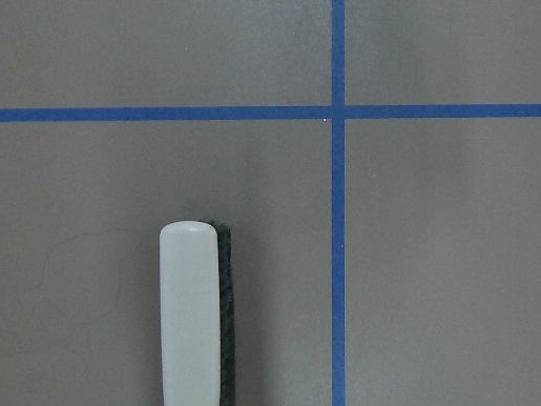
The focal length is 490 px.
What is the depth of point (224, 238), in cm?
37.6
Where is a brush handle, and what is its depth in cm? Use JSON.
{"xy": [189, 246], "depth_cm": 32.4}
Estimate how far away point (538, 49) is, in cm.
37.6
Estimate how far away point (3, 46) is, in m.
0.377
